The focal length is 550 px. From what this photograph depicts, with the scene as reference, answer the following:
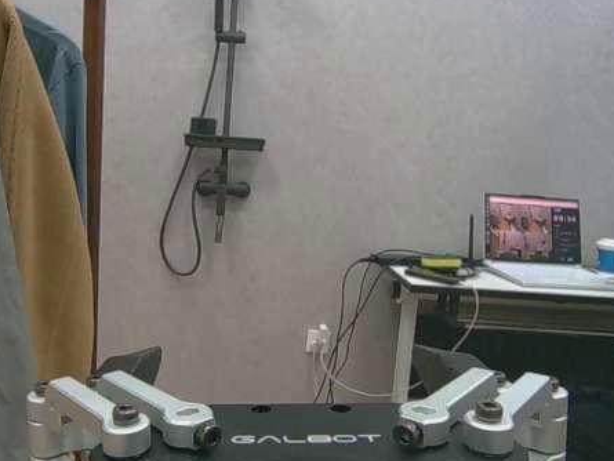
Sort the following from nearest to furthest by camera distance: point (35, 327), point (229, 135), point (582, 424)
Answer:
point (35, 327) → point (582, 424) → point (229, 135)

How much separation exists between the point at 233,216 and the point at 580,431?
126.5cm

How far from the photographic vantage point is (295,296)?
6.824 ft

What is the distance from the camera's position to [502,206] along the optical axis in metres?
1.913

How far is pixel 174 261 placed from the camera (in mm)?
2021

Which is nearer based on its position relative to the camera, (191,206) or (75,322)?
(75,322)

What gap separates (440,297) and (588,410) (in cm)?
52.4

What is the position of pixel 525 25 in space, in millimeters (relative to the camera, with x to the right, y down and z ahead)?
(788, -744, 2039)

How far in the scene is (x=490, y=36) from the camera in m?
2.033

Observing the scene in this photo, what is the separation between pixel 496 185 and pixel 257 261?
3.083 ft

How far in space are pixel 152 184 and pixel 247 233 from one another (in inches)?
15.72

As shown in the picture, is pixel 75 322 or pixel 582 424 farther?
pixel 582 424

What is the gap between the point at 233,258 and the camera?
2042mm

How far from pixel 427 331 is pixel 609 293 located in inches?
21.80

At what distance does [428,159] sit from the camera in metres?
2.066

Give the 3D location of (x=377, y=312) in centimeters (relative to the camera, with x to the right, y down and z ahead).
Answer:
(26.2, 31.1, 208.5)

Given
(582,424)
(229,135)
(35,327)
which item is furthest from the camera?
(229,135)

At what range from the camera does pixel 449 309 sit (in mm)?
1685

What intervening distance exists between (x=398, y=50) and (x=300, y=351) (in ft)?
3.874

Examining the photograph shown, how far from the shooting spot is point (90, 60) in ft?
3.812

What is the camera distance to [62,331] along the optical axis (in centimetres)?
66.3

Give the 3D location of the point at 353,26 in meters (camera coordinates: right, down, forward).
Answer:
(0.167, -0.735, 1.985)

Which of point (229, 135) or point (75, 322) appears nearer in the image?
point (75, 322)
